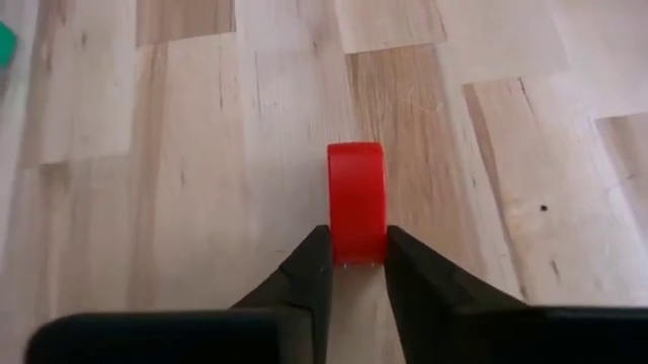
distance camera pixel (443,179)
0.120m or so.
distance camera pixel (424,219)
0.116m or so.
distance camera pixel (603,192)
0.117m or so.
